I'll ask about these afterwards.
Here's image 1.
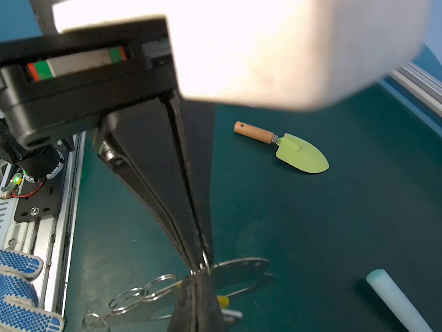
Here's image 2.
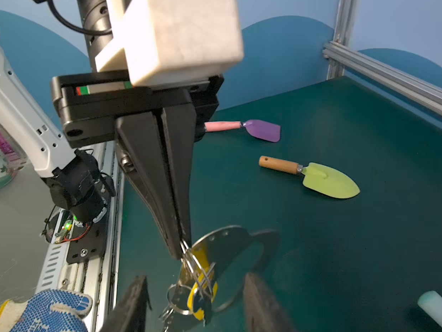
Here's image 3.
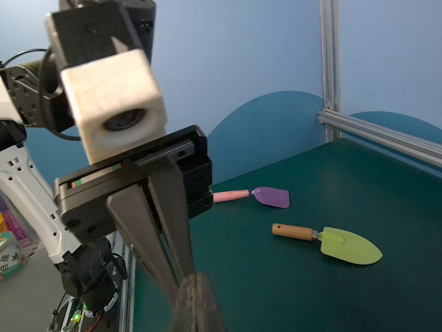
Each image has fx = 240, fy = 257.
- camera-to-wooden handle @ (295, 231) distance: 20.7 in
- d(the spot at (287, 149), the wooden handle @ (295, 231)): 15.3 in
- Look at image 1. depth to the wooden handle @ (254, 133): 19.3 in
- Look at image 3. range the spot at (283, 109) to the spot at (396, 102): 11.2 in
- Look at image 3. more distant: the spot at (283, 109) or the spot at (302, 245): The spot at (283, 109)
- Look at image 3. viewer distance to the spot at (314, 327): 15.5 in
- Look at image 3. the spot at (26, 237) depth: 26.0 in
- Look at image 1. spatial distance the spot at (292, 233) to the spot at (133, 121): 14.4 in
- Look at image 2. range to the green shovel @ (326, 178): 19.5 in
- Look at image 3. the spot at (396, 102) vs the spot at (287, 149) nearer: The spot at (396, 102)
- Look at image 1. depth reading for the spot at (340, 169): 18.7 in
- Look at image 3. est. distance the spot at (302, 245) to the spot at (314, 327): 5.9 in
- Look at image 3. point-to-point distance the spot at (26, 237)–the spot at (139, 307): 18.2 in
